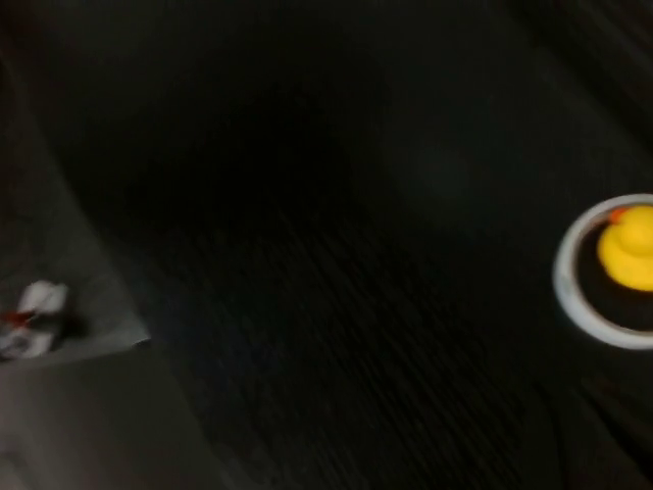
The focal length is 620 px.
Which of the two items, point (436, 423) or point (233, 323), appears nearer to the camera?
point (436, 423)

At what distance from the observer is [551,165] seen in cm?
44.1

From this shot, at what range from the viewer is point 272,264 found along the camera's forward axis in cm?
44.4

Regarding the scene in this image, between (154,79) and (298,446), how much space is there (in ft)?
1.000

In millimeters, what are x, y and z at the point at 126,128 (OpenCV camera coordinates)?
(-155, -102, 487)

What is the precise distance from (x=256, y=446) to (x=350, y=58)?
11.63 inches

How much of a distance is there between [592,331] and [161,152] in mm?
334

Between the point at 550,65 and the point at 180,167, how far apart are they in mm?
286

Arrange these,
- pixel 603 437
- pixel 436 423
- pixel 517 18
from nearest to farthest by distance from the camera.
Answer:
pixel 436 423 < pixel 603 437 < pixel 517 18

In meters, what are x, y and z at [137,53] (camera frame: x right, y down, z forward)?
(-0.152, -0.166, 0.505)

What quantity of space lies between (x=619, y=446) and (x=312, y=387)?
196 mm

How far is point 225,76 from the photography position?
0.490m

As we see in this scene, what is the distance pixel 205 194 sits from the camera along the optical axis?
465 millimetres

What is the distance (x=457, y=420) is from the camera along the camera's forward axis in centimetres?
9.8

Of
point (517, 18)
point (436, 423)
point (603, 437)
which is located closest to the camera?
point (436, 423)

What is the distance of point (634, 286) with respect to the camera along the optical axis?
400 mm

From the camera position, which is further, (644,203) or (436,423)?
(644,203)

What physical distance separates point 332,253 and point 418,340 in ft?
0.282

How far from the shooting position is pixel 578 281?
0.413 m

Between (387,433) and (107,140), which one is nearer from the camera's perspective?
(387,433)

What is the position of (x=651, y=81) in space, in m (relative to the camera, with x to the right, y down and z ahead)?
(0.227, -0.124, 0.434)

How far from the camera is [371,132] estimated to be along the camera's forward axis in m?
0.464

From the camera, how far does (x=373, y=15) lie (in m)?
0.489
